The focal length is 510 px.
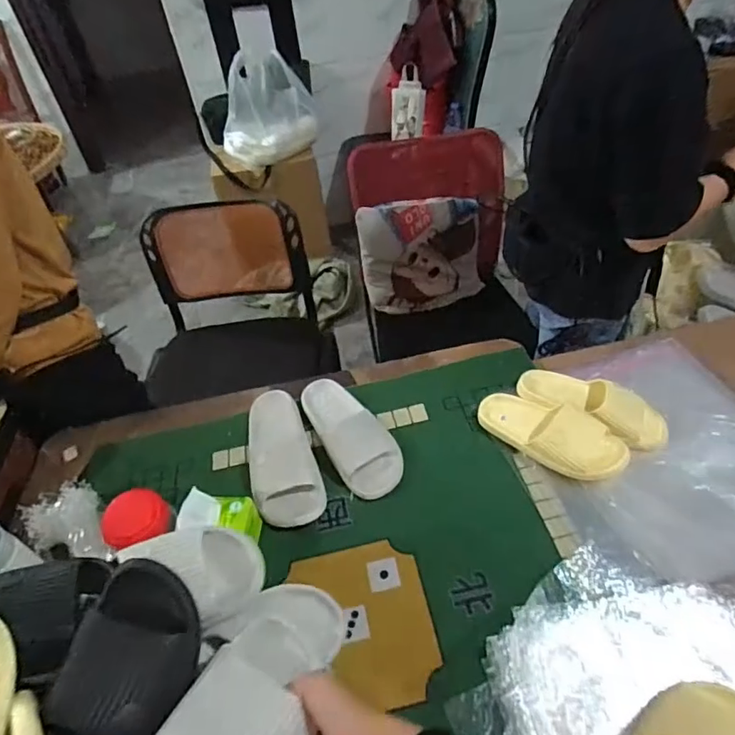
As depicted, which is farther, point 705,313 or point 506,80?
point 506,80

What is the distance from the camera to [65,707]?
1.380ft

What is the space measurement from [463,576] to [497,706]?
15.5cm

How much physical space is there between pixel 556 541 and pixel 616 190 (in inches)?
21.99

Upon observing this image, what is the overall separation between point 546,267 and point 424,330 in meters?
0.504

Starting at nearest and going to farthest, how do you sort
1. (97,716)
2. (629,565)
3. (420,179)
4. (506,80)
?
(97,716)
(629,565)
(420,179)
(506,80)

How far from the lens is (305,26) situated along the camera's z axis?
1.859 meters

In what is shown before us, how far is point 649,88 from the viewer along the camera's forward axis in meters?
0.731

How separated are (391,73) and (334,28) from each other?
25.6cm

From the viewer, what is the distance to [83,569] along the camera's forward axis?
0.544 m

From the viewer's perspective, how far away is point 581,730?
556 millimetres

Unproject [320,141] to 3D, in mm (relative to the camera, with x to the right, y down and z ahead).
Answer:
(-197, -938, 2132)

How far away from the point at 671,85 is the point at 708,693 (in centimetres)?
76.0

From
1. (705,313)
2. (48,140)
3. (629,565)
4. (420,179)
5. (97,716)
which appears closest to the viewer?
(97,716)

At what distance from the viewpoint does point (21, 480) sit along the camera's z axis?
2.938ft

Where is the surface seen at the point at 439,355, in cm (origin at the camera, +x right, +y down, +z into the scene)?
(14.5, -2.5, 103.9)

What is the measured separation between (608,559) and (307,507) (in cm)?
43.4

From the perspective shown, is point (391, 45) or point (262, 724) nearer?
point (262, 724)

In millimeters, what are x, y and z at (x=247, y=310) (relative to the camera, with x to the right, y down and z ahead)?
(-500, -240, 2148)

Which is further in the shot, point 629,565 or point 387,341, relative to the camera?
point 387,341

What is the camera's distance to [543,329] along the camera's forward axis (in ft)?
3.548

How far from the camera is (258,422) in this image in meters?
0.892

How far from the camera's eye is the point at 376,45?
1.920 m
